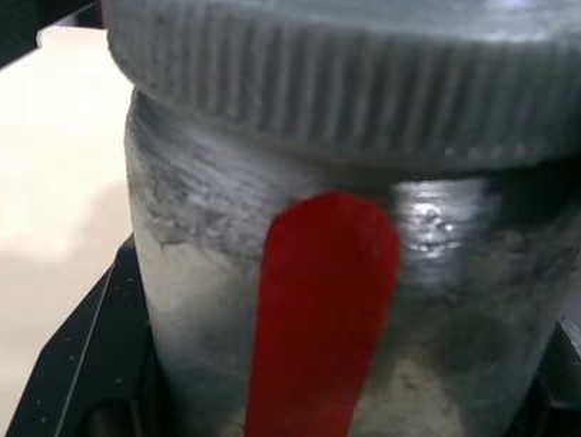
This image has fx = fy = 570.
Prompt: For this image, determine the depth of the spot at pixel column 120, row 348. In cm, please.
Response: Maybe 6.3 cm.

Prompt: For this image, determine the depth of the spot at pixel column 115, row 370. In cm, please.
Response: Maybe 6.1 cm.

Prompt: For this image, determine the depth of the spot at pixel column 545, row 85. In cm, please.
Response: Maybe 4.9 cm.

Prompt: For this image, determine the depth of the spot at pixel column 32, row 404. In cm, please.
Response: Maybe 5.8 cm.

Prompt: For this image, determine the depth of the spot at pixel column 120, row 354. In cm, please.
Response: Maybe 6.2 cm.

Prompt: For this image, determine the depth of the spot at pixel column 125, row 305. In cm, please.
Response: Maybe 6.8 cm.

Prompt: Could you estimate how far the spot at pixel column 171, row 166 is from the camera, in cm?
Response: Somewhere near 5.5 cm.

Prompt: Length of the straight line joining the spot at pixel column 171, row 166 and the spot at pixel column 120, row 348, in cm?
Response: Best guess: 2.2 cm.

